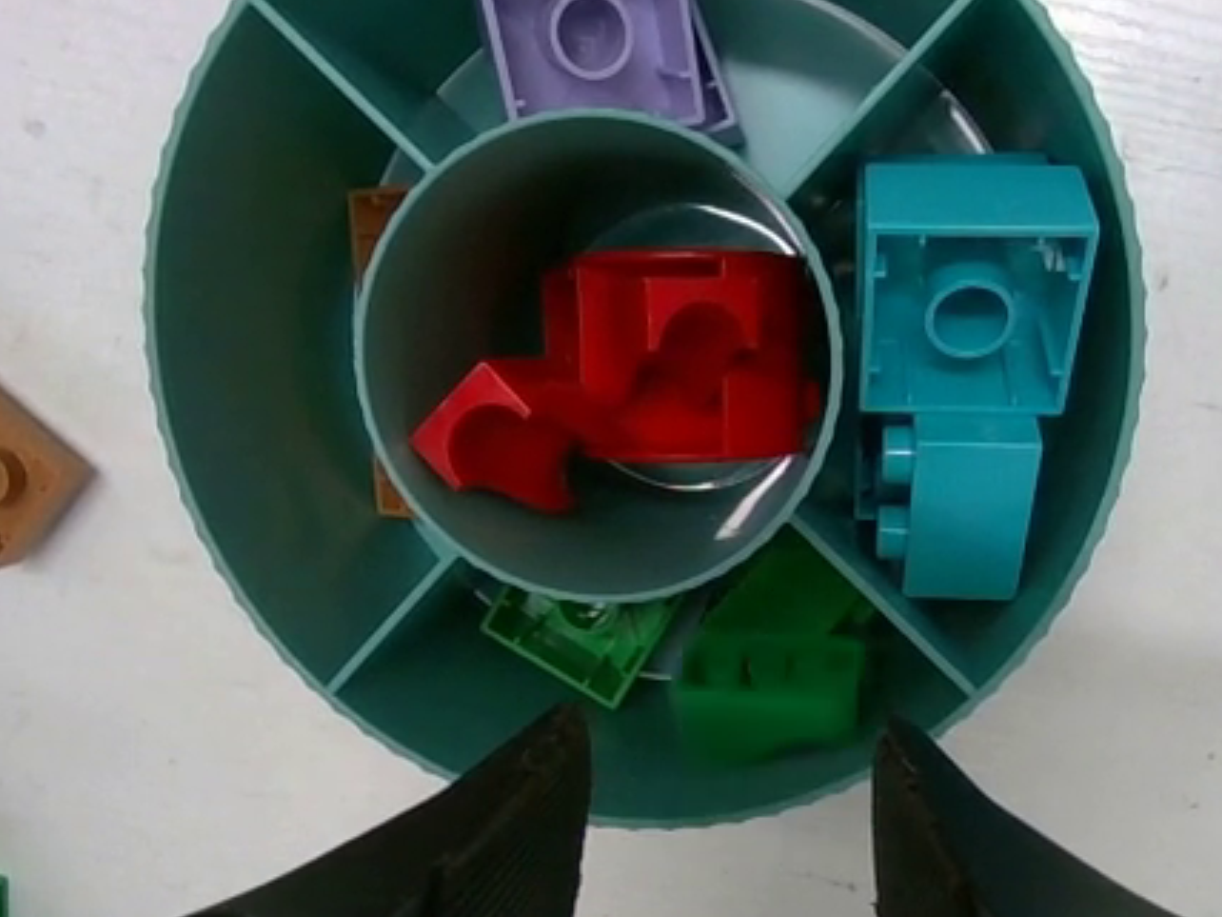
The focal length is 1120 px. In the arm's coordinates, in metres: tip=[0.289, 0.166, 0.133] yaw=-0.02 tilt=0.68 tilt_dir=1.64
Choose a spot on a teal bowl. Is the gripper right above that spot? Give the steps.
Teal bowl: pixel (346, 75)
Where the gripper would land: (762, 630)
Offset right in the image ~ -0.059 m
Offset up in the image ~ 0.088 m
Image right, in the arm's axes = (cos(yaw), sin(yaw)) = (cos(-0.02), sin(-0.02)) = (1.000, -0.020)
Image up, in the arm's axes = (-sin(yaw), cos(yaw)) = (0.020, 1.000)
Move = offset right * image right + offset up * image up = -0.059 * (1.000, -0.020) + 0.088 * (0.020, 1.000) = (-0.057, 0.089) m
New position = tip + move = (0.289, 0.166) + (-0.057, 0.089) = (0.232, 0.255) m
Distance to move = sqrt((-0.057)**2 + 0.089**2) = 0.106 m
Lined up (within 0.02 m)? 0.106 >= 0.02, so no
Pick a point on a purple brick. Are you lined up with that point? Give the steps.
Purple brick: pixel (586, 1)
Where the gripper would land: (762, 630)
Offset right in the image ~ -0.028 m
Offset up in the image ~ 0.102 m
Image right, in the arm's axes = (cos(yaw), sin(yaw)) = (cos(-0.02), sin(-0.02)) = (1.000, -0.020)
Image up, in the arm's axes = (-sin(yaw), cos(yaw)) = (0.020, 1.000)
Move = offset right * image right + offset up * image up = -0.028 * (1.000, -0.020) + 0.102 * (0.020, 1.000) = (-0.026, 0.103) m
New position = tip + move = (0.289, 0.166) + (-0.026, 0.103) = (0.263, 0.269) m
Distance to move = sqrt((-0.026)**2 + 0.103**2) = 0.106 m
Lined up (within 0.02 m)? 0.106 >= 0.02, so no
